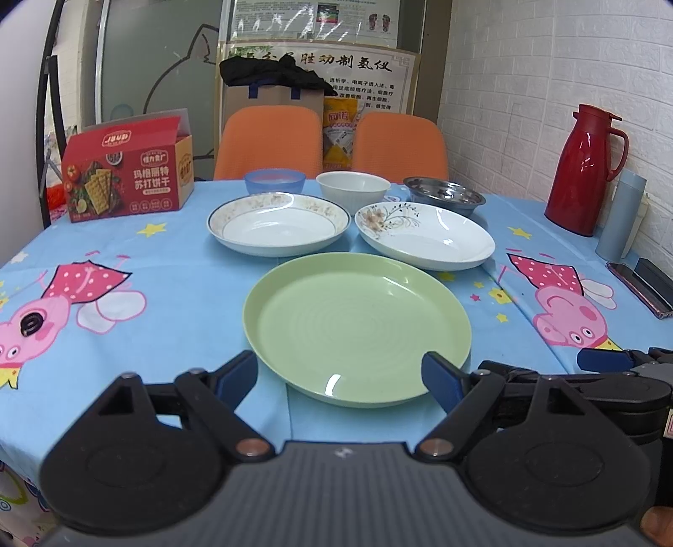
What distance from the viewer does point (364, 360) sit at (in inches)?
8.93

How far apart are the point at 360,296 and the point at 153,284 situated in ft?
0.694

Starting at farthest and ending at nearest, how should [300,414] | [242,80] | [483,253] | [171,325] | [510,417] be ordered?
[242,80], [483,253], [171,325], [300,414], [510,417]

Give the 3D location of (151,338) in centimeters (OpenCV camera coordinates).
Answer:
(-16.0, 4.7, 21.6)

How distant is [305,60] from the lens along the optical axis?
1.202 meters

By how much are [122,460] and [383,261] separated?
0.960ft

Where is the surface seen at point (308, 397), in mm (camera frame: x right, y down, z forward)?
(-25, 77, 195)

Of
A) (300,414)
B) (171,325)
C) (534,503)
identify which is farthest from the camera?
(171,325)

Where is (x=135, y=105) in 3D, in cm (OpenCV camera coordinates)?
(-110.8, -91.0, 116.5)

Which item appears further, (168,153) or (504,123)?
(504,123)

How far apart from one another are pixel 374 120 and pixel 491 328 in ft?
3.173

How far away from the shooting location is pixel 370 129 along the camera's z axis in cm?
101.8

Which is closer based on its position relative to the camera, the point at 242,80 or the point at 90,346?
the point at 90,346

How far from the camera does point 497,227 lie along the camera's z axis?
50.4cm

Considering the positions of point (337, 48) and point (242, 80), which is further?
point (337, 48)

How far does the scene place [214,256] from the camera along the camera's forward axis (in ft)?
1.098

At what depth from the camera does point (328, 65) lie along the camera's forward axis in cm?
122.9

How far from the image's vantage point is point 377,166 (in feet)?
3.445

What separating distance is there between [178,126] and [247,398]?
1.417ft

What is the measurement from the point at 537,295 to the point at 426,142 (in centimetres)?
91.1

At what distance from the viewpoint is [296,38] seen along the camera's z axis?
113.2 cm

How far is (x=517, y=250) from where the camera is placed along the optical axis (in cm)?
43.6

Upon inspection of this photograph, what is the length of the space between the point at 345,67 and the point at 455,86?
0.523 m
